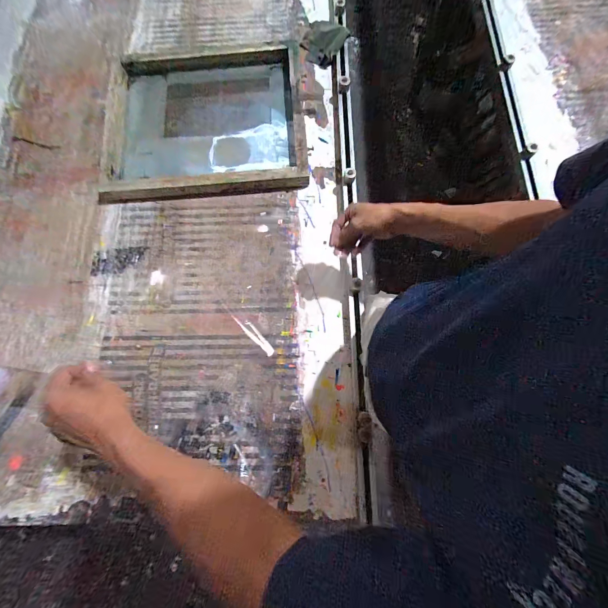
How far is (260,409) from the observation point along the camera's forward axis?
0.635 metres

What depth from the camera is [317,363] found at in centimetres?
65.4

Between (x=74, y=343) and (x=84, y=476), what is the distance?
30.4 cm

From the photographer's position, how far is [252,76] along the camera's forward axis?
810 millimetres

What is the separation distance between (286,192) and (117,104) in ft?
1.735

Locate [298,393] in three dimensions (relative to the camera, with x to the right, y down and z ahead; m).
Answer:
(-0.014, 0.207, 0.641)

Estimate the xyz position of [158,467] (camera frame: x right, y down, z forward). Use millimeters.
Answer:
(-161, 181, 305)

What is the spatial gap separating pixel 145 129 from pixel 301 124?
453 mm

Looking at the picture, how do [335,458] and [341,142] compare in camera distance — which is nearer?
[335,458]

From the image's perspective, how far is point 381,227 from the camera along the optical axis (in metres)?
0.493

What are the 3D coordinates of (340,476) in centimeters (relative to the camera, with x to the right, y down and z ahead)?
(7.8, 37.0, 59.0)

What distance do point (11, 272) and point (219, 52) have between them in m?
0.832

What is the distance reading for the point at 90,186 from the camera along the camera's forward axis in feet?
2.535

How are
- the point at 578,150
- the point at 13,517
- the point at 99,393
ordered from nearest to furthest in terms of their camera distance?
the point at 99,393 → the point at 13,517 → the point at 578,150

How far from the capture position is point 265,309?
2.254 feet

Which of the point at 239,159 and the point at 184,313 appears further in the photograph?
the point at 239,159

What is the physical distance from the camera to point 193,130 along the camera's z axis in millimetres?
804

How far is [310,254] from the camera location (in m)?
0.720

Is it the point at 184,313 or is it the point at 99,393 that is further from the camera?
the point at 184,313

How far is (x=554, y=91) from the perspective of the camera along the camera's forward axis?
78.4 cm

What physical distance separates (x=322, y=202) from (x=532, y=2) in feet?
3.131

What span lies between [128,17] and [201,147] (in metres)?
0.533

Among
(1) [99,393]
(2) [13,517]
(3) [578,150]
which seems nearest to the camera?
(1) [99,393]
